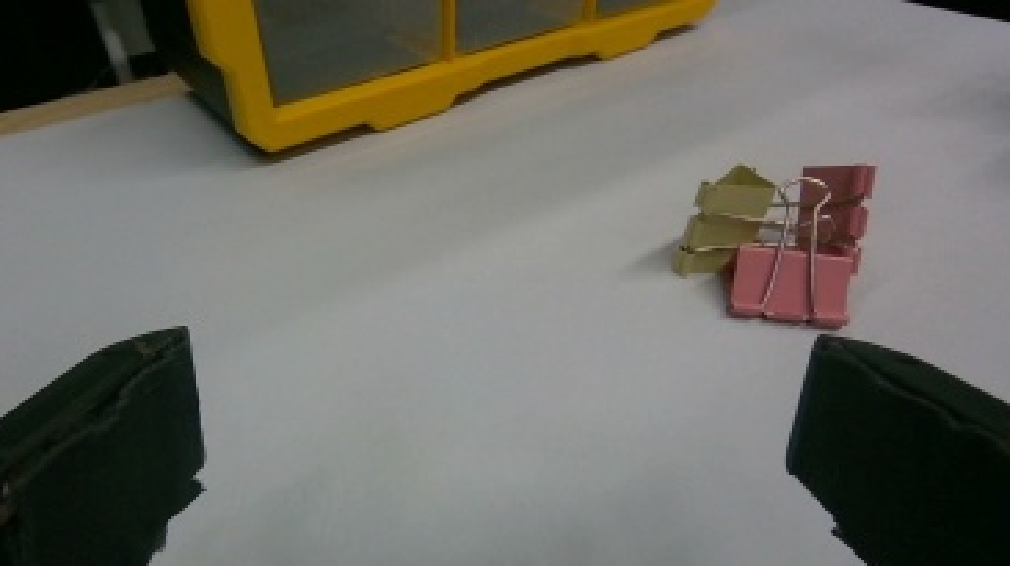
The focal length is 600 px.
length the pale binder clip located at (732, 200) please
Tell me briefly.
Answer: Looks like 2 inches.
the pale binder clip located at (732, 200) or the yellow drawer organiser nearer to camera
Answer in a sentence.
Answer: The closer one is the pale binder clip.
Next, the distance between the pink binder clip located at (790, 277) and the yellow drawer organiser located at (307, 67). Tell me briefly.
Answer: About 10 inches, straight-line.
